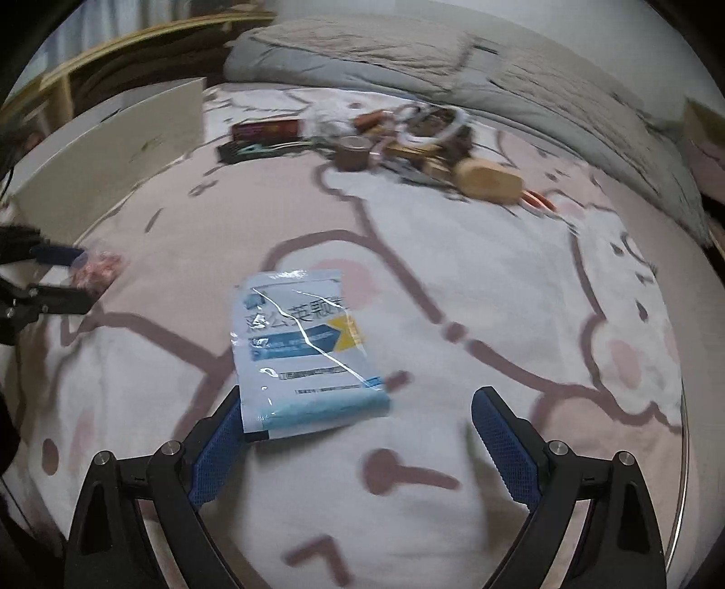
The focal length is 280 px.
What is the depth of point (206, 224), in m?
0.191
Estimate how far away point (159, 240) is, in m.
0.179
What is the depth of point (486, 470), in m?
0.105
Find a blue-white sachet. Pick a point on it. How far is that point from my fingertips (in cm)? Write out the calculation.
Where the fingertips would meet: pixel (367, 388), depth ≈ 12.9 cm
Blue-white sachet: pixel (302, 349), depth ≈ 12.4 cm
Forward = object depth - fingertip depth = 12.4 - 12.9 = -0.5 cm
Right of the fingertips ≈ -3.0 cm
Down from the fingertips ≈ -1.9 cm
Total distance = √(forward² + right² + down²) = √((-0.5)² + (-3.0)² + (-1.9)²) = 3.6 cm
